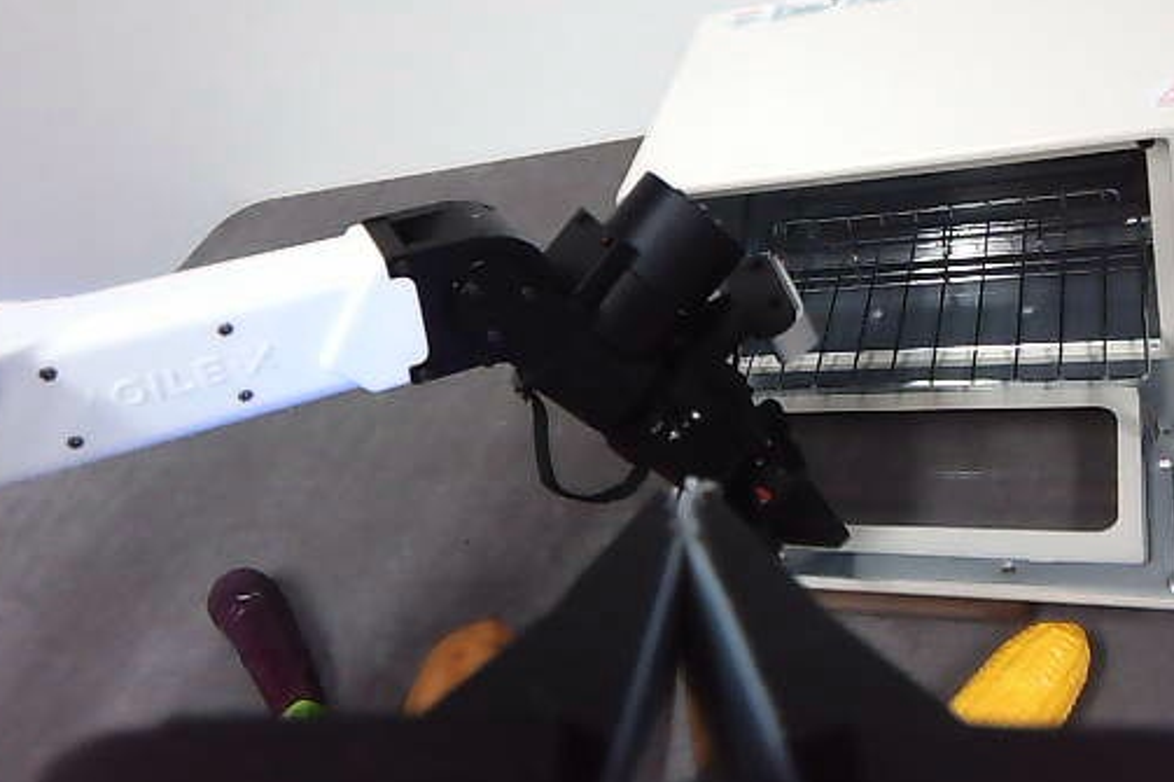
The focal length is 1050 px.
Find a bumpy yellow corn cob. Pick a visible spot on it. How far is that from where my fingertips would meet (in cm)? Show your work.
Where the fingertips would meet: at (691, 512), depth ≈ 13.4 cm
Bumpy yellow corn cob: at (1030, 685), depth ≈ 48.4 cm
Forward = object depth - fingertip depth = 48.4 - 13.4 = 35.0 cm
Right of the fingertips ≈ 15.5 cm
Down from the fingertips ≈ 14.7 cm
Total distance = √(forward² + right² + down²) = √(35.0² + 15.5² + 14.7²) = 41.0 cm
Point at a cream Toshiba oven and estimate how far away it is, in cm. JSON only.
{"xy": [1077, 253], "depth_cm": 67.8}
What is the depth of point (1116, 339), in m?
0.61
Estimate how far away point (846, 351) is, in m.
0.68
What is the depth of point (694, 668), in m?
0.11
